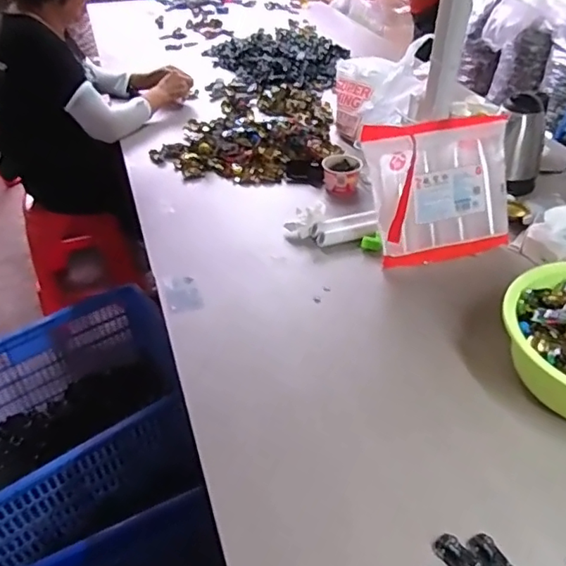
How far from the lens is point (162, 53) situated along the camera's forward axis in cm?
210.6

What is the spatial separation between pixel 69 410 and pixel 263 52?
4.560 ft

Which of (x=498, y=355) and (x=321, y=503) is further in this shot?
(x=498, y=355)

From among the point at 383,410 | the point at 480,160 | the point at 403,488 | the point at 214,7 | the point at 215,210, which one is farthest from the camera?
the point at 214,7

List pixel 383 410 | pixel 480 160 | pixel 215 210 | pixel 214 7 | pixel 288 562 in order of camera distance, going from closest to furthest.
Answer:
pixel 288 562, pixel 383 410, pixel 480 160, pixel 215 210, pixel 214 7

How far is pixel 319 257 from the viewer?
1.145 meters

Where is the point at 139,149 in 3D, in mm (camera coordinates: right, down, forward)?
(-396, -368, 1491)

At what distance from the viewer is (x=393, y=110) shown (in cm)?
143.0

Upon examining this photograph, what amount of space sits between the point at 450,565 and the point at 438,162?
72.9 centimetres

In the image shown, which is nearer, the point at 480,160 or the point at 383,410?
the point at 383,410

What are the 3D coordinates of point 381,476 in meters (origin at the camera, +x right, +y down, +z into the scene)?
(0.141, 0.276, 0.760)

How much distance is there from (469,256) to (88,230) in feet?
5.020

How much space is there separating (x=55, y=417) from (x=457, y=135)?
1.323 metres

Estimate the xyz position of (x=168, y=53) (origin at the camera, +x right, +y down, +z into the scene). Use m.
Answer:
(-0.446, -0.897, 2.120)

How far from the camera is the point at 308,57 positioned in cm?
196.6

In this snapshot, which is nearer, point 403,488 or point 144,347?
point 403,488

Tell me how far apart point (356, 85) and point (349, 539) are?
46.75 inches

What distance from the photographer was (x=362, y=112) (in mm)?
1490

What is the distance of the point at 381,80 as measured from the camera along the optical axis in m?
1.459

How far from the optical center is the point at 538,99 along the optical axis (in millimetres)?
1237

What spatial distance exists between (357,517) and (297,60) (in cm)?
164.6

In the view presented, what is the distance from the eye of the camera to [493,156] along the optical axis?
1090 millimetres

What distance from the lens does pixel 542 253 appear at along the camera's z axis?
1112 mm
